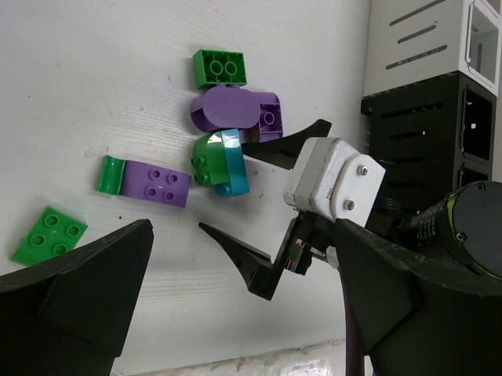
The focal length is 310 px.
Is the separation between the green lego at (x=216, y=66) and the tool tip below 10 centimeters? No.
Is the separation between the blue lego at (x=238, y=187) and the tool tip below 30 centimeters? Yes.
